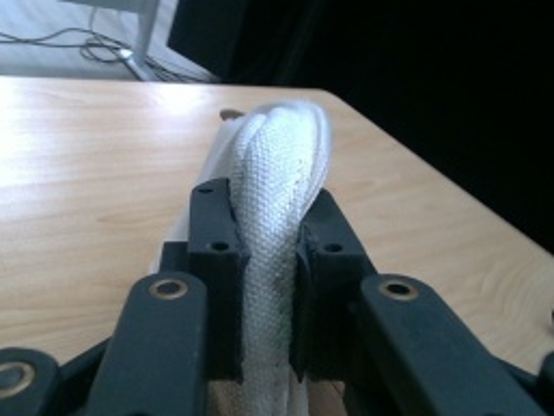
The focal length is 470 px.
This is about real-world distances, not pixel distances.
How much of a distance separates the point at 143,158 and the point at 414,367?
14.54 inches

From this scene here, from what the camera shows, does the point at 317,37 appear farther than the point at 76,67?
No

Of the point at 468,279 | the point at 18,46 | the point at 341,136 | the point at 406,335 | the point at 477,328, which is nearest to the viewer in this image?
the point at 406,335

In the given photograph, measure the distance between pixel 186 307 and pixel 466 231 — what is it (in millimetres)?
511

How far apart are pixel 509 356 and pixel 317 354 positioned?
0.352 m

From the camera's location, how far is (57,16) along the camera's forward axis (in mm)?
2368

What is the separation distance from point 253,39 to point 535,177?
1.192 metres

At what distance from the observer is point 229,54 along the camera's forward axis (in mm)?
1950

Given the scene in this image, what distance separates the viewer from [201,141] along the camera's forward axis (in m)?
0.465

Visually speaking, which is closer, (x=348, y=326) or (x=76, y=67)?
(x=348, y=326)

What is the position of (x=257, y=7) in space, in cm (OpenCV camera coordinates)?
(-8.0, -76.5, 181.8)

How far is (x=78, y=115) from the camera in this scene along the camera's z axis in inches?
16.30

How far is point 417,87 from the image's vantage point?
1.382 metres

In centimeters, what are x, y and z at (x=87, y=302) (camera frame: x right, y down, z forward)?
(-10.9, 5.4, 25.7)

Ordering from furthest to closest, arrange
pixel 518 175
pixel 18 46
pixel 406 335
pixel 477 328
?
pixel 18 46 → pixel 518 175 → pixel 477 328 → pixel 406 335

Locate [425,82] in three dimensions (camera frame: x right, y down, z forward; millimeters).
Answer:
(407, -345, 1361)

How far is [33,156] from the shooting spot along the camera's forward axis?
1.120ft

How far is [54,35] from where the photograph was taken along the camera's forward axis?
217.3cm

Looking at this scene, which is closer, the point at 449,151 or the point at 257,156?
the point at 257,156

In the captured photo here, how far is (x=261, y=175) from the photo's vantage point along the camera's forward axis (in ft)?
0.327

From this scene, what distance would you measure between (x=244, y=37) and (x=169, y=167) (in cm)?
163.2

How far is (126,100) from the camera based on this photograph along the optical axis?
1.550 feet

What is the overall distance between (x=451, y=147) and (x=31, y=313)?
1.254 meters
